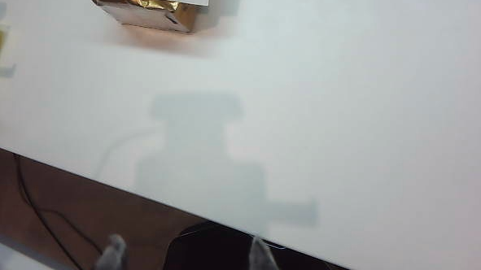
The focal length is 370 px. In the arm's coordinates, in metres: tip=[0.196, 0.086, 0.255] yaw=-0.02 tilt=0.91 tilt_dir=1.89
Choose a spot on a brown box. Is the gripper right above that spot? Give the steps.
Brown box: at (163, 15)
Where the gripper would land: (328, 224)
Offset right in the picture ≈ -0.140 m
Offset up in the picture ≈ 0.191 m
Picture right, in the arm's axes = (cos(yaw), sin(yaw)) = (cos(-0.02), sin(-0.02)) = (1.000, -0.020)
Picture up, in the arm's axes = (-sin(yaw), cos(yaw)) = (0.020, 1.000)
Move = offset right × picture right + offset up × picture up = -0.140 × (1.000, -0.020) + 0.191 × (0.020, 1.000) = (-0.136, 0.194) m
Goal = tip + move = (0.196, 0.086) + (-0.136, 0.194) = (0.060, 0.280) m
Distance to move = √((-0.136)² + 0.194²) = 0.237 m
Lined up (within 0.02 m)? 0.237 ≥ 0.02, so no
